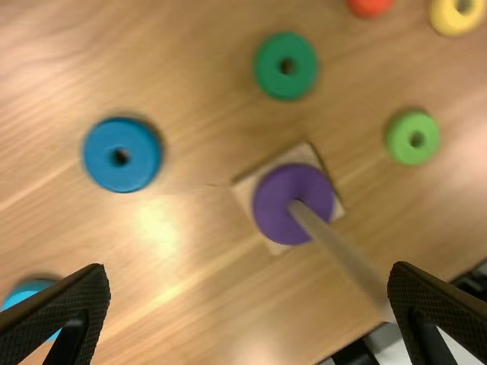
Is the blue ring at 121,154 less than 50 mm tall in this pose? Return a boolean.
True

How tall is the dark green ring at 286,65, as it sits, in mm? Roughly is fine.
It's 20 mm tall.

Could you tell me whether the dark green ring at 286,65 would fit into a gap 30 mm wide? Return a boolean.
False

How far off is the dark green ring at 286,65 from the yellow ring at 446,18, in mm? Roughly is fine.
Estimated: 152 mm.

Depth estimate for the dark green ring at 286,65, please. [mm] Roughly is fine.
About 266 mm from the camera.

